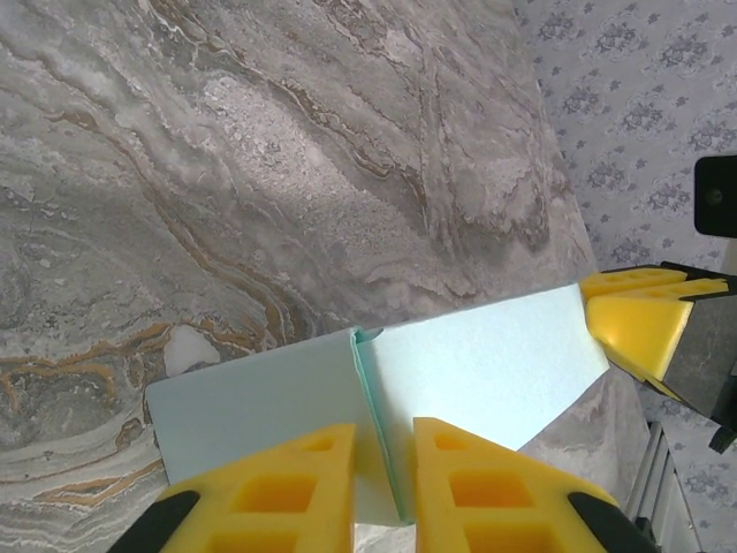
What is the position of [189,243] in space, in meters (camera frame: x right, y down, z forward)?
(-0.073, -0.013, 0.179)

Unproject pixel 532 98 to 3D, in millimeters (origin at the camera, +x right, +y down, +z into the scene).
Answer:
(207, -233, 585)

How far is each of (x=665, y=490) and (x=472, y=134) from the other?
20.91 inches

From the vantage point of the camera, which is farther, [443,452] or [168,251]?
[168,251]

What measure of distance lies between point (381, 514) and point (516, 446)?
5.1 centimetres

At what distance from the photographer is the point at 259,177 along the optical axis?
8.45 inches

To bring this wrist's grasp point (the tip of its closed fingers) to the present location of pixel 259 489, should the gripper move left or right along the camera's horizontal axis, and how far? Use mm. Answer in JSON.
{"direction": "left", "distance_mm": 19}

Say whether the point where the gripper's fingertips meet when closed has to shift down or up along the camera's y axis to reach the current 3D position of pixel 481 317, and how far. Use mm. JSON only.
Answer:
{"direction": "up", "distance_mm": 23}

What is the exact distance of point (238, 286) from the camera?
191 millimetres

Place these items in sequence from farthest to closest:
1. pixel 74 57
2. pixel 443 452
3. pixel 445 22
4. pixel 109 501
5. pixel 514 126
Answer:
pixel 514 126
pixel 445 22
pixel 74 57
pixel 109 501
pixel 443 452

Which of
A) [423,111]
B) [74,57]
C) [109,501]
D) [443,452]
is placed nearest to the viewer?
[443,452]

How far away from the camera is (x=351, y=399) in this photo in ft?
0.31

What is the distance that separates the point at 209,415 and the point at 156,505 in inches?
2.86

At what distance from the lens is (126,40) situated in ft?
0.59

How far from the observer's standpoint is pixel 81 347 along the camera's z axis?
14.3 cm

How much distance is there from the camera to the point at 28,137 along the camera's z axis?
0.15m

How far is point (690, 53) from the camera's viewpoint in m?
0.57

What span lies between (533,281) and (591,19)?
44.5 cm

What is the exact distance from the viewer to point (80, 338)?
0.14 metres

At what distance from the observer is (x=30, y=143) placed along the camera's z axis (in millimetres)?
146

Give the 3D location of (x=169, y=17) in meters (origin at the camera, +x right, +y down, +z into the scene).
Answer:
(-0.091, -0.115, 0.199)

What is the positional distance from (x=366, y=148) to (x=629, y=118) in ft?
1.68

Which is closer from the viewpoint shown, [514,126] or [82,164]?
[82,164]

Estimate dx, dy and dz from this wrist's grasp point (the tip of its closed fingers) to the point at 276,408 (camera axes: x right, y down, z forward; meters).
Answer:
(-0.025, -0.003, 0.018)

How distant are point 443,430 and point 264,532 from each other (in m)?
0.04

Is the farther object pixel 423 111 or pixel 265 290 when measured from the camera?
pixel 423 111

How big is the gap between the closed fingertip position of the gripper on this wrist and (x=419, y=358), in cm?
2.1
